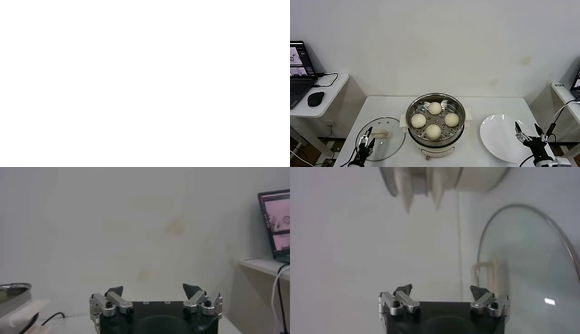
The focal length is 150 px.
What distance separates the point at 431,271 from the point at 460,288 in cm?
14.0

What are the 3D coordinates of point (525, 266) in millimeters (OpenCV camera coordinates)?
(140, 24, 230)

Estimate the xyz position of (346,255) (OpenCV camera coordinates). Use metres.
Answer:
(-0.354, 0.016, 0.589)

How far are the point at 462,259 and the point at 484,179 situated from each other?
359 millimetres

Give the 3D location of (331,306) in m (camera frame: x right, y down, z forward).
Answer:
(-0.418, 0.220, 0.593)

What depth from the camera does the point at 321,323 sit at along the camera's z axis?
0.59 metres

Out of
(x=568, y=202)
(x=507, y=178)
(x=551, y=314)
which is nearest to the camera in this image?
(x=568, y=202)

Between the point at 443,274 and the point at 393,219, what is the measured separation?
0.30 m

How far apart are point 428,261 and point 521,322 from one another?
0.41 meters

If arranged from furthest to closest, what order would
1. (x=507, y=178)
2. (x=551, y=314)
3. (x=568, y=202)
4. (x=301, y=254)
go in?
(x=301, y=254)
(x=507, y=178)
(x=551, y=314)
(x=568, y=202)

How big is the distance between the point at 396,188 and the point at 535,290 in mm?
284

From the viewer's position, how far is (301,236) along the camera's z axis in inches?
22.54

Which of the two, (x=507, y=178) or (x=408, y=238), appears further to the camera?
(x=408, y=238)

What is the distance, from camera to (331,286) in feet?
1.94

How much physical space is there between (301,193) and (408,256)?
47.1 centimetres

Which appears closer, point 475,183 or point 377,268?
point 475,183

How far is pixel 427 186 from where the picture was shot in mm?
268

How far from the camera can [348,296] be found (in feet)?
1.96

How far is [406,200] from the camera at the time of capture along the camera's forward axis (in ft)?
0.89

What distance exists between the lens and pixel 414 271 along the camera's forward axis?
1.996 feet

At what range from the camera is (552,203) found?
0.18 meters

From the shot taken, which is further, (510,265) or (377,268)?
(377,268)

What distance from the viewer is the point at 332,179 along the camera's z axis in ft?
1.85
